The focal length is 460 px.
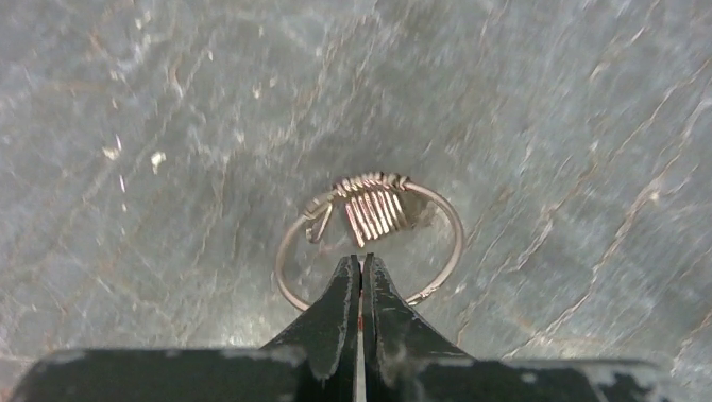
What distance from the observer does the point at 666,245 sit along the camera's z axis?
0.827ft

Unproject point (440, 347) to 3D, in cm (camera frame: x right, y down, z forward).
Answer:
(1.5, 2.6, 8.0)

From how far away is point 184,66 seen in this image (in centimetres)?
25.3

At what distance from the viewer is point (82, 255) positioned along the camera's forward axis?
24.8cm

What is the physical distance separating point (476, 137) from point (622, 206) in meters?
0.09

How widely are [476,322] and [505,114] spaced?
117mm

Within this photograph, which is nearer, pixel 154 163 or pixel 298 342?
pixel 298 342

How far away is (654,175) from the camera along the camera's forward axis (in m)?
0.25

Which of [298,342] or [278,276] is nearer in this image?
[298,342]

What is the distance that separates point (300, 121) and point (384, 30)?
69 mm

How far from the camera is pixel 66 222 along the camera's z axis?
0.25 m

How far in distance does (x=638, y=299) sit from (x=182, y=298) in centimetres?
25.2

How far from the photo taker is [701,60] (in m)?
0.26

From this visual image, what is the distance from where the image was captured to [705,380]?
0.819 feet

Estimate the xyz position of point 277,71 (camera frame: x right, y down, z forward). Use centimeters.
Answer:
(-4.2, -7.1, 25.3)

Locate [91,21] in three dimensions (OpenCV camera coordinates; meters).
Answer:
(-0.143, -0.097, 0.253)

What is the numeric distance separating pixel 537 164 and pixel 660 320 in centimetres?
11.3

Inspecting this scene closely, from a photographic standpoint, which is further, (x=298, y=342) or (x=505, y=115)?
(x=505, y=115)

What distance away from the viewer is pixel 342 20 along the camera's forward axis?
0.835ft

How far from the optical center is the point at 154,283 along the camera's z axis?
24.8 centimetres

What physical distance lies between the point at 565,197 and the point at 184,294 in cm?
21.6
